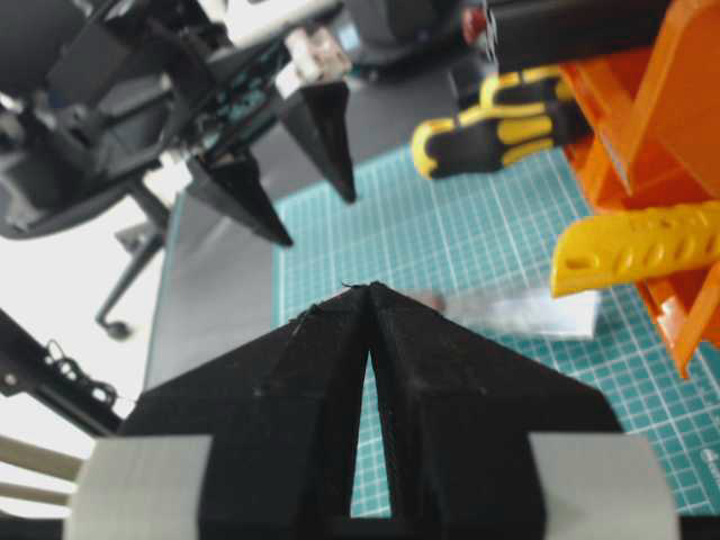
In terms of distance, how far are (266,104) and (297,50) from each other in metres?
0.03

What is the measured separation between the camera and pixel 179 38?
363 mm

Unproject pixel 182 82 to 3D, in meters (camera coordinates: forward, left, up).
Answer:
(0.373, 0.089, 0.101)

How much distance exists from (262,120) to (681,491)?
0.926 ft

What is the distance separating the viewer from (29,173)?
1.375 feet

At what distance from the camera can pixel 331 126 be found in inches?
15.23

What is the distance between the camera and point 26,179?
1.379ft

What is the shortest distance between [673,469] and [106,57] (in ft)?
1.11

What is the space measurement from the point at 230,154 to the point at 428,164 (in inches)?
4.34

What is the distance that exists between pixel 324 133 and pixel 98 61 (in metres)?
0.12

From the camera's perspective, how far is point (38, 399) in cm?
51.2

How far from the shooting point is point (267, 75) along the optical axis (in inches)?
15.06

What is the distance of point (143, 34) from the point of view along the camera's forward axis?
0.35 meters

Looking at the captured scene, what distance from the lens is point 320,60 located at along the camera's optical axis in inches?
14.56

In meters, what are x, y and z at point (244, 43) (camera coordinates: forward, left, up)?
(0.373, 0.057, 0.121)

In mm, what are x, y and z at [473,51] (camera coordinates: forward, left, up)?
(665, -106, 209)

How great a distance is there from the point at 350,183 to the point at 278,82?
6.7 centimetres

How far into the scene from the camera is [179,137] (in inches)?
15.19
